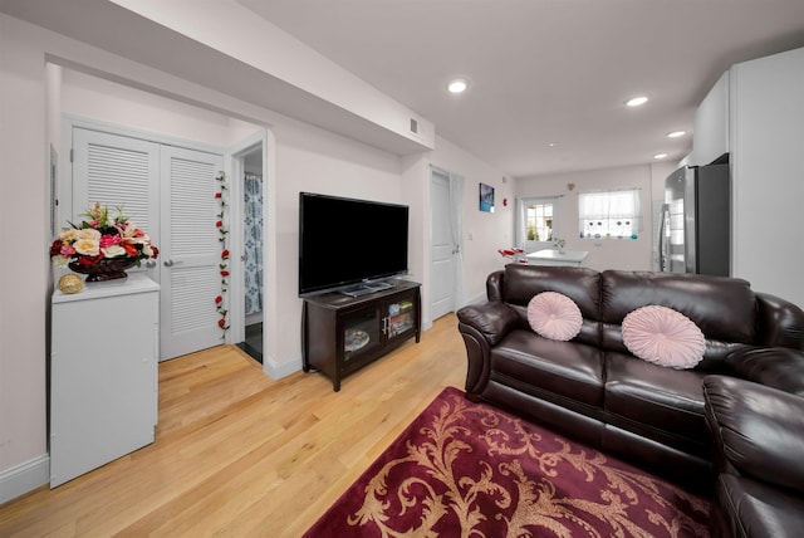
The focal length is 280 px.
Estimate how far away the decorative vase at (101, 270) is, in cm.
161.7
